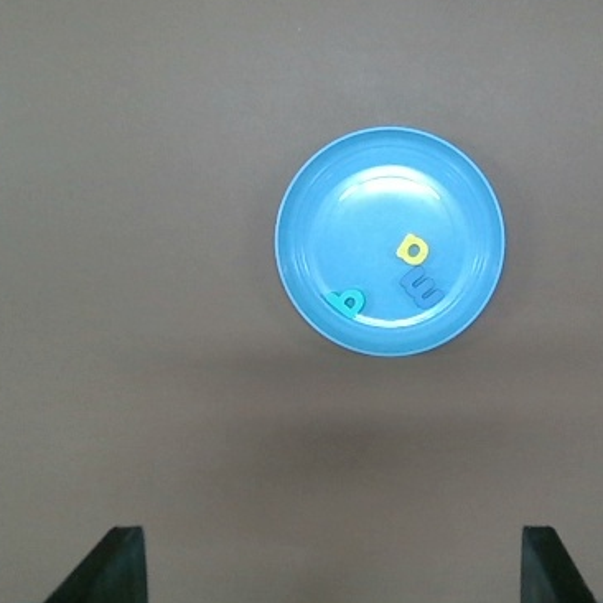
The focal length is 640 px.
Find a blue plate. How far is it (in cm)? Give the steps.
Location: (355, 210)
Edges: (274, 242), (504, 242)
Apparent size = 504 - 274 = 230 px
True size: about 19.9 cm
Distance = focal length * true size / apparent size = 640 * 19.9 / 230 = 55.4 cm
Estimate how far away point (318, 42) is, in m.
0.551
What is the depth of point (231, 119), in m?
0.561
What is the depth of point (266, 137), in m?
0.562
